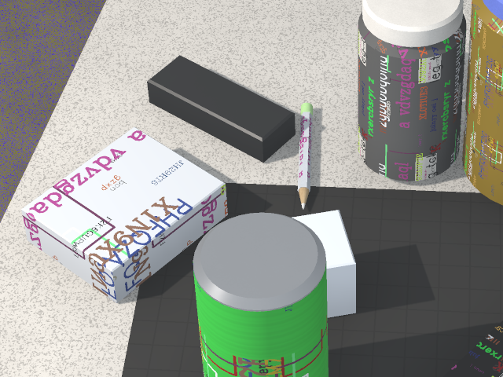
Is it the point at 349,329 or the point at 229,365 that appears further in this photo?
the point at 349,329

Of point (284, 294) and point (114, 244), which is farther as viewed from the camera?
point (114, 244)

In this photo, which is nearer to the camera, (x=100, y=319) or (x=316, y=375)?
(x=316, y=375)

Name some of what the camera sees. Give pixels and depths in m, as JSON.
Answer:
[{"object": "block", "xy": [222, 108], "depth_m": 1.073}, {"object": "pencil", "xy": [305, 152], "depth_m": 1.060}]

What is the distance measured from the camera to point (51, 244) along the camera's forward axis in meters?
1.005

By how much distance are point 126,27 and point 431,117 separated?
0.849 ft

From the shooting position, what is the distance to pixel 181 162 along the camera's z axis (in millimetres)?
1028

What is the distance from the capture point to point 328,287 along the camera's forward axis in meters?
0.954

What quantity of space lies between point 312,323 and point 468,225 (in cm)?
20.4

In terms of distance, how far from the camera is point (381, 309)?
97.6 centimetres

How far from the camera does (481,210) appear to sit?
102.9cm

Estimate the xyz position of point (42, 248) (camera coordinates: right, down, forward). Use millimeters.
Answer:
(-124, 36, 1017)

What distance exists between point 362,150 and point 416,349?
150 millimetres

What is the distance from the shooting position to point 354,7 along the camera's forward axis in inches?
46.15

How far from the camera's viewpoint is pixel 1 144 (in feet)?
6.583

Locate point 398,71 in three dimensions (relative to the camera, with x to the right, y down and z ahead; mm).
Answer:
(85, -67, 981)

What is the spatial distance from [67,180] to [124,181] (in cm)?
3.4

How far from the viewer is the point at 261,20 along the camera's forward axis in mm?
1167
